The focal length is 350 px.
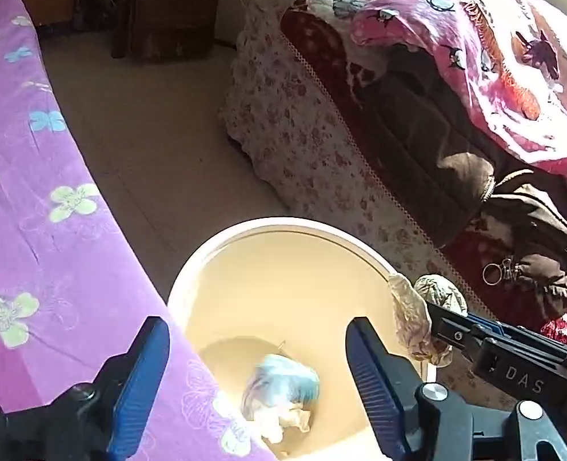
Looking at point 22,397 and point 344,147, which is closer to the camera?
point 22,397

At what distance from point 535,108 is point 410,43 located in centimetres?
30.3

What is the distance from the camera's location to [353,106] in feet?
1.95

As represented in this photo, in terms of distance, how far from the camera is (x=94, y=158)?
810mm

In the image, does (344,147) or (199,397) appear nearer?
(199,397)

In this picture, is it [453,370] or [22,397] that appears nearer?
[22,397]

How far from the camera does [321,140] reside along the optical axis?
70.1 cm

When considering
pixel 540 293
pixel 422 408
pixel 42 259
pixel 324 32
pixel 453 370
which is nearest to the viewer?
pixel 422 408

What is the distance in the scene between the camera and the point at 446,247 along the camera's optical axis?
1.734 ft

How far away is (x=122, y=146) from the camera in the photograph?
2.867 ft

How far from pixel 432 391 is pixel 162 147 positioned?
37.84 inches

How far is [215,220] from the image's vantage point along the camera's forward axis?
2.682ft

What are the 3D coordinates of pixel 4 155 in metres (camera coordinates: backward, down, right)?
(-0.199, -0.058, -0.208)

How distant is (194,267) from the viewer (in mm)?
298

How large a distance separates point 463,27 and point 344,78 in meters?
0.24

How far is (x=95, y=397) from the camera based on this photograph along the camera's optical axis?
0.225 feet

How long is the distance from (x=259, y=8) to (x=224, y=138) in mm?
427

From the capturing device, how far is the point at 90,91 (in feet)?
3.23

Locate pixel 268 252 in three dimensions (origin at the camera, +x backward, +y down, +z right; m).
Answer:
(-0.382, 0.024, -0.016)

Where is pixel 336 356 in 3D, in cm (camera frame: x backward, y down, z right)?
(-46.5, 17.4, 7.7)

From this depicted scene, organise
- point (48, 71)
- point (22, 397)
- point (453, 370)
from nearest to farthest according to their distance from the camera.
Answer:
point (22, 397) < point (453, 370) < point (48, 71)

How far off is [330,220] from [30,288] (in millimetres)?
663

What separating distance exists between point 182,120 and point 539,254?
0.99m
